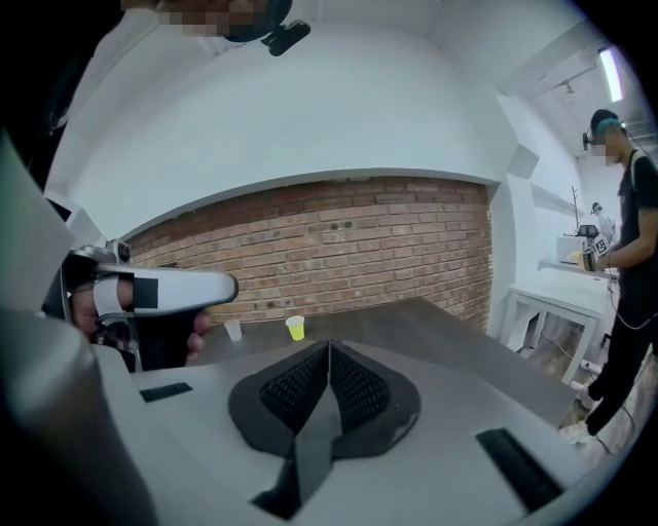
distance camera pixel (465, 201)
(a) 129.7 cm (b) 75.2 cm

(b) 75.2 cm

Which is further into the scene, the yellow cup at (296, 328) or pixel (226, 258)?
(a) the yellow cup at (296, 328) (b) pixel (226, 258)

(b) pixel (226, 258)

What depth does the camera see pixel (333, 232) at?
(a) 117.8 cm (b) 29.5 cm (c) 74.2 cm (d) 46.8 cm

(c) 74.2 cm

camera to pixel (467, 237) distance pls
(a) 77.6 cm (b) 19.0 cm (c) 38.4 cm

(a) 77.6 cm

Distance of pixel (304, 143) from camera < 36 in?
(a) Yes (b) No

(a) Yes

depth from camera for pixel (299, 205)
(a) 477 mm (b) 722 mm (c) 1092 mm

(b) 722 mm

